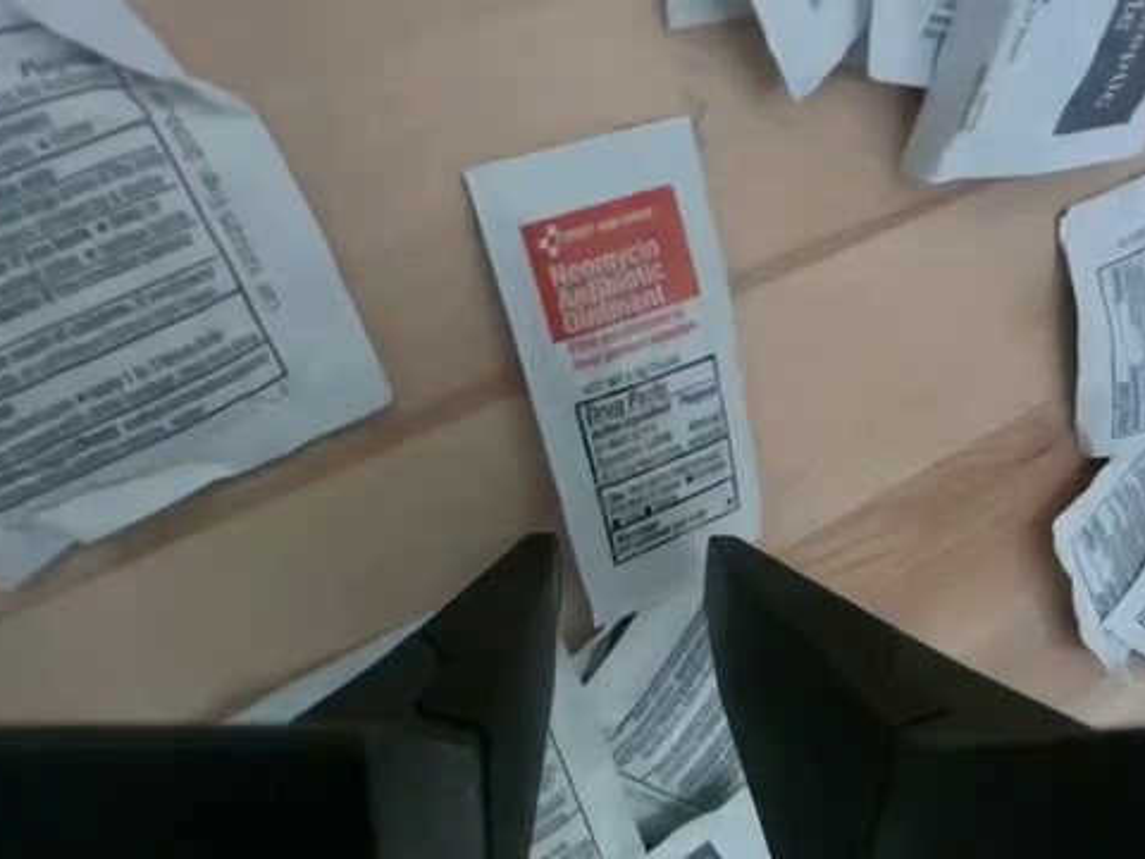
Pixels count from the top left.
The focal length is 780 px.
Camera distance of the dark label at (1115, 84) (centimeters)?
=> Roughly 10 centimeters from the viewpoint.
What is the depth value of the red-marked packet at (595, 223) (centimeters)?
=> Around 9 centimeters.
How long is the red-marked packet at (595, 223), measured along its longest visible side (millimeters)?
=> Around 58 millimeters long.
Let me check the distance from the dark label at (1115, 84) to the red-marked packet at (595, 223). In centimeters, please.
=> roughly 7 centimeters
